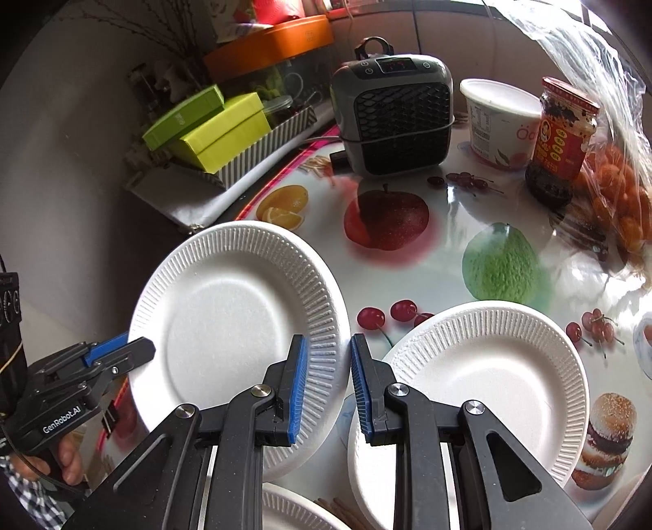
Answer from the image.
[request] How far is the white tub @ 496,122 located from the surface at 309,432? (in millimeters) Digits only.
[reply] 317
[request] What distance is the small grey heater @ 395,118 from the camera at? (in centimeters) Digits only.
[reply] 18.7
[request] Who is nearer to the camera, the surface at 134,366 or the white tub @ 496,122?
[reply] surface at 134,366
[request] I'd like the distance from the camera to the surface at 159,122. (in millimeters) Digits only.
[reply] 287
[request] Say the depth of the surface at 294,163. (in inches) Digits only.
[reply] 13.2
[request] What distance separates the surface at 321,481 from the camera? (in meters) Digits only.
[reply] 0.129
